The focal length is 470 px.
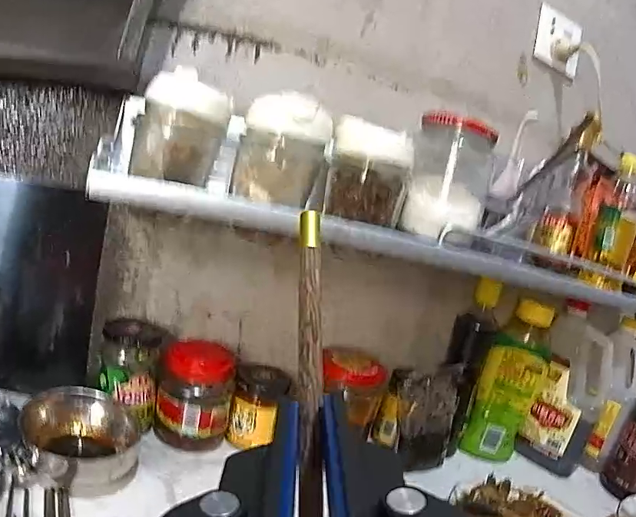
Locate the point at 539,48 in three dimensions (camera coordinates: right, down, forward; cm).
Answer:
(31.0, -30.0, 56.6)

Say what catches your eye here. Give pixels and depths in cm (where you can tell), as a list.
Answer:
- shelf (382, 242): 42.2 cm
- worktop (183, 488)
- wooden chopstick (309, 334): 13.2 cm
- steel bowl (79, 442): 39.4 cm

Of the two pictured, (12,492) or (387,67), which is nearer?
(12,492)

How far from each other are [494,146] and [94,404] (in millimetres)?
498

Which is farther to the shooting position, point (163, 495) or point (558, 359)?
point (558, 359)

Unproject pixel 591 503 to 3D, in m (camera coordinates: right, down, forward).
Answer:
(0.402, 0.343, 0.533)

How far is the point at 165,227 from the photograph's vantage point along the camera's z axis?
498mm

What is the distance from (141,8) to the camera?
39.4 cm

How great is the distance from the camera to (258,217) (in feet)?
1.28

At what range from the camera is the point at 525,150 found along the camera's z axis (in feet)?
1.59

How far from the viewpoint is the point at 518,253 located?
1.620ft

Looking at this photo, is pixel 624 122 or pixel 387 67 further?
pixel 624 122

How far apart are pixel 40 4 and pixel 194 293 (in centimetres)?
36.8

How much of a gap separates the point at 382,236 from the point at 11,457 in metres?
0.41

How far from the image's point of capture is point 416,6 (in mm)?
515

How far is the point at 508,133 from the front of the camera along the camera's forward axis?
588mm

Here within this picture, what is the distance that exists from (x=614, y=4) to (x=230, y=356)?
805mm

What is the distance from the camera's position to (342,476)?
0.08m
